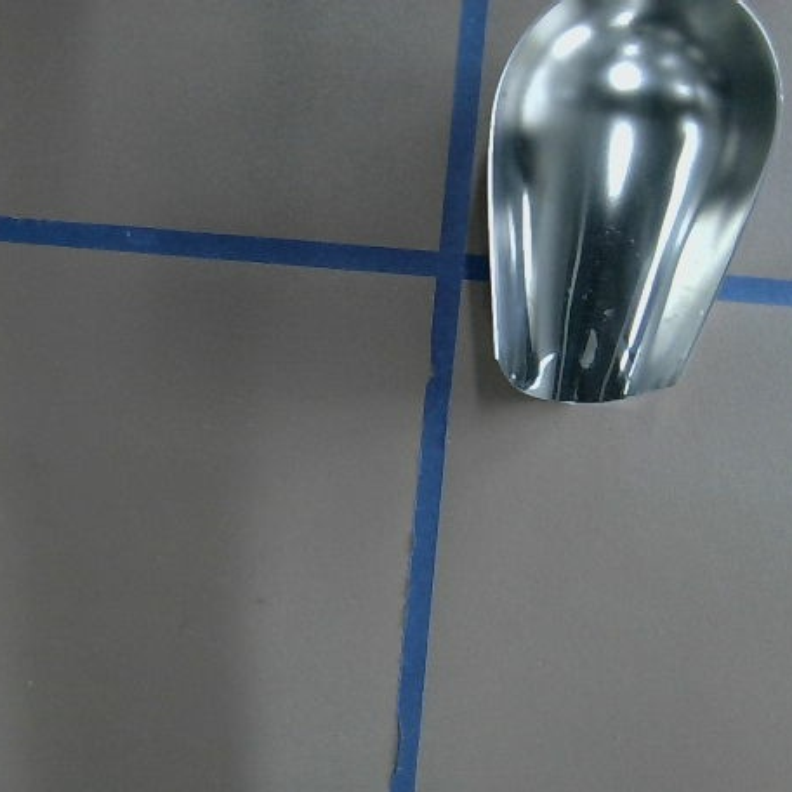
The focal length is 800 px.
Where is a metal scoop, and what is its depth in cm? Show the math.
Pixel: (636, 112)
Opposite edges: (490, 201), (752, 201)
Span in the image = 752 - 490 = 262 px
Physical span ≈ 9.3 cm
Depth = focal length × physical span / span in the image = 800 × 9.3 / 262 = 28.4 cm
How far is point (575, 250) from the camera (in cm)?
29.8
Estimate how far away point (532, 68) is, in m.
0.289
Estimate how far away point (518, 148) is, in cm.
29.4
